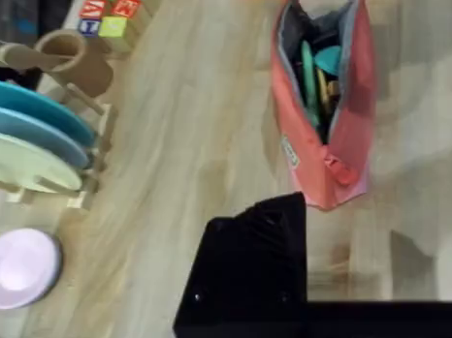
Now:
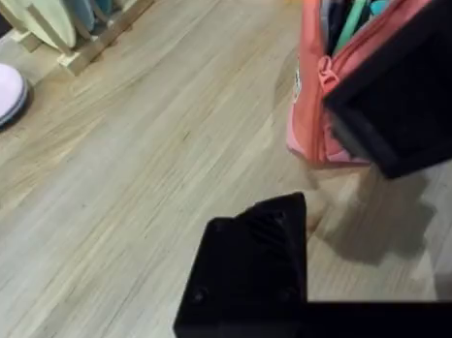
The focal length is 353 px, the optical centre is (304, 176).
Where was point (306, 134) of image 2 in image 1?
[319, 195]
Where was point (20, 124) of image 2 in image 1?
[66, 274]
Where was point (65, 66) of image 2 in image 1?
[78, 207]
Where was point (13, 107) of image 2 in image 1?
[55, 267]
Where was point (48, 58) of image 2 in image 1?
[50, 204]
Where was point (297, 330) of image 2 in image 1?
on the gripper
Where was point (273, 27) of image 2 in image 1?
[236, 100]
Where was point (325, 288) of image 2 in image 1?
hidden
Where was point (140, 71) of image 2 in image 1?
[144, 183]
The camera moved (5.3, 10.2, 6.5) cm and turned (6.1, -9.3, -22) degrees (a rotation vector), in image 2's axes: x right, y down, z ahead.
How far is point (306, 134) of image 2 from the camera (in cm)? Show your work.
In image 1: (319, 195)
Lens distortion: small
With the camera's turn undone = (319, 195) rotated by (-6.1, 9.3, 22) degrees = (361, 248)
Disparity in y = 248 - 134 = 114 px
Pixels from centre = 248 - 176 = 72 px
Depth = (focal length * move down - pixels from centre * move ahead) / disparity = (353 * 10.2 - 72 * 6.5) / 114 = (3600.6 - 468) / 114 = 3132.6 / 114 = 27.5 cm
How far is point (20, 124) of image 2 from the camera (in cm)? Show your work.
In image 1: (66, 274)
Lens distortion: small
With the camera's turn undone = (66, 274) rotated by (-6.1, 9.3, 22) degrees = (113, 223)
Disparity in y = 223 - 124 = 99 px
Pixels from centre = 223 - 176 = 47 px
Depth = (focal length * move down - pixels from centre * move ahead) / disparity = (353 * 10.2 - 47 * 6.5) / 99 = (3600.6 - 305.5) / 99 = 3295.1 / 99 = 33.3 cm
